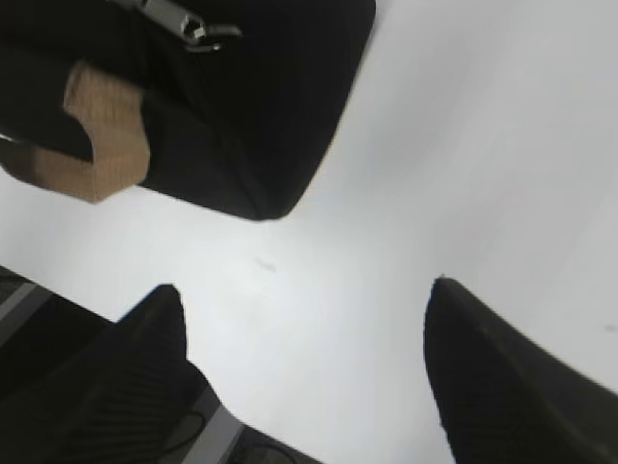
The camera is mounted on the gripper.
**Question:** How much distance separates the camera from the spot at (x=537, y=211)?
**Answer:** 33.5 cm.

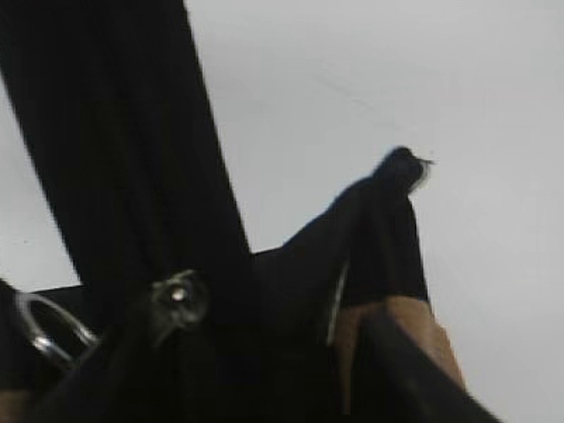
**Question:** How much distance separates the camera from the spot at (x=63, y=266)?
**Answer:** 32.7 cm.

